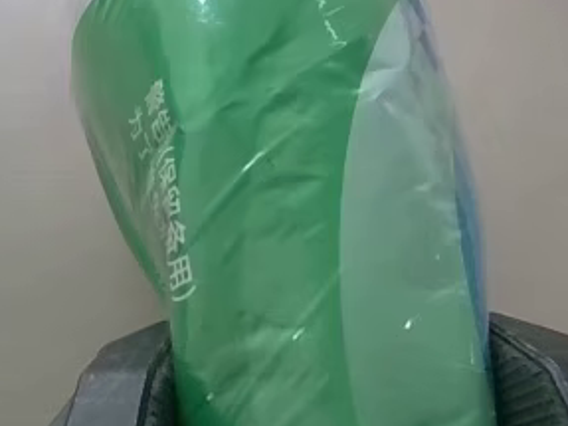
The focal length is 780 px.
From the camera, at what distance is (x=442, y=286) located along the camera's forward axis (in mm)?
79

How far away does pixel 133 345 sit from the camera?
0.081 metres

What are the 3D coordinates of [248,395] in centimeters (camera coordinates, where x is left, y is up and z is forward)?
(0.3, -1.7, 7.3)

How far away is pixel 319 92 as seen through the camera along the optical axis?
87 mm

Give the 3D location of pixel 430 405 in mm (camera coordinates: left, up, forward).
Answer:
(-14, -18, 72)

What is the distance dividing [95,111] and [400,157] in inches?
1.64

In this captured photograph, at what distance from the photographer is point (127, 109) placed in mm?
96

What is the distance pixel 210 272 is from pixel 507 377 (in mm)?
33

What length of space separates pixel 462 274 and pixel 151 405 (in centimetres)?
3.5

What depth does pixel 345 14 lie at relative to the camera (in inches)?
3.68

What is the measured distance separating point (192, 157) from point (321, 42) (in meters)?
0.019

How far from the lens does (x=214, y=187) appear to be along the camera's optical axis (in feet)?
0.277

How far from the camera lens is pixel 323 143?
8.3 cm

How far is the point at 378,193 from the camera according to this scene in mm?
82

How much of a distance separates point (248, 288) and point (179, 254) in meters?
0.010

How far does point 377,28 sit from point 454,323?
1.45 inches

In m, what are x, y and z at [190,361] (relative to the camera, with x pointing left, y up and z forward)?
(0.009, -0.015, 0.078)

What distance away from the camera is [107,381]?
0.074 metres
